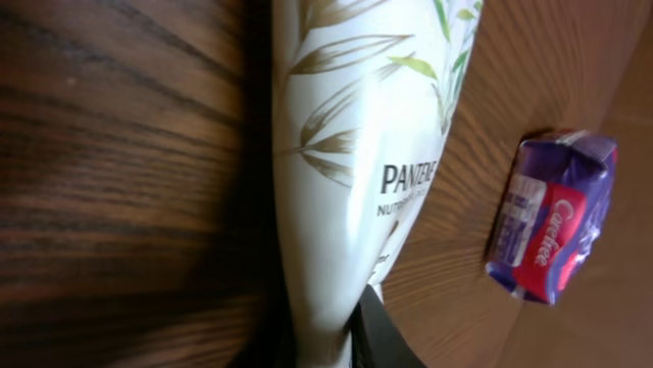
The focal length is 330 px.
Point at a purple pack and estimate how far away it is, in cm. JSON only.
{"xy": [556, 200], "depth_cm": 25.5}
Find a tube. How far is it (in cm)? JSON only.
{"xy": [370, 57], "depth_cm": 6.7}
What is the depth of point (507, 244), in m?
0.28
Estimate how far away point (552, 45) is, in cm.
24.7
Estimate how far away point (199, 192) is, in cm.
8.0
